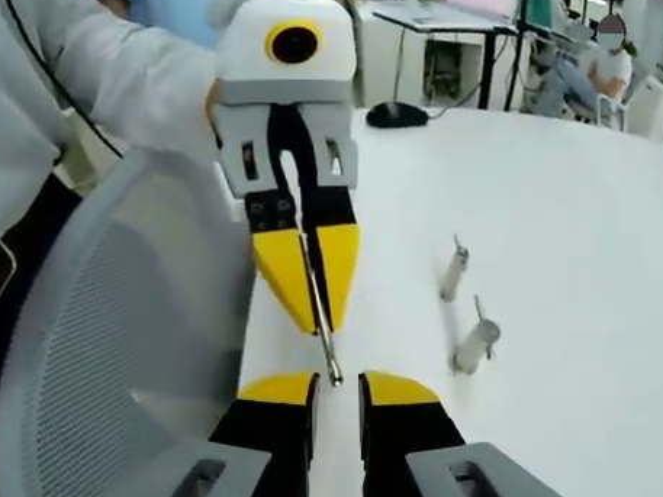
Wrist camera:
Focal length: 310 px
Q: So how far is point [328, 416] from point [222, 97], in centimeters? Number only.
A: 23.4
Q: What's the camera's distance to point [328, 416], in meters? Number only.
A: 0.217
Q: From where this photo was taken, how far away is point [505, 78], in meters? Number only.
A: 1.562
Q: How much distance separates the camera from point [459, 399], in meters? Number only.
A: 0.215
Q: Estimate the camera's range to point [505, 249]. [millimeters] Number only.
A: 307
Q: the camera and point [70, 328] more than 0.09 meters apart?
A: yes
